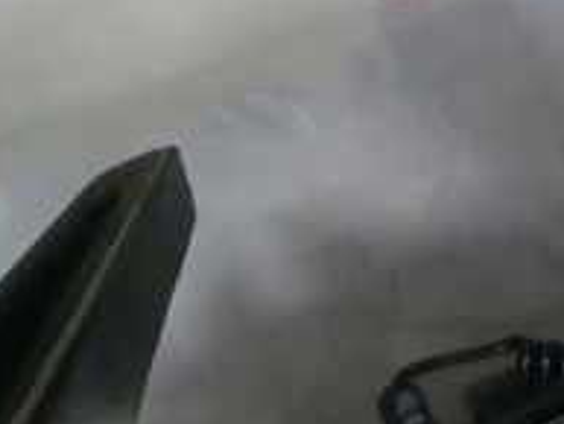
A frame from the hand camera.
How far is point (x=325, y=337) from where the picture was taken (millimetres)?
675 millimetres
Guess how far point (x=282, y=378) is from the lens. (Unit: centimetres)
67.6 centimetres
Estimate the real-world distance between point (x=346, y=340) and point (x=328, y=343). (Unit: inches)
0.5 inches
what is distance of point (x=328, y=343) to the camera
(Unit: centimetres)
67.5 centimetres
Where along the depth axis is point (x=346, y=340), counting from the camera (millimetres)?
675 millimetres
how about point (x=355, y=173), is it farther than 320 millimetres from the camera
Yes
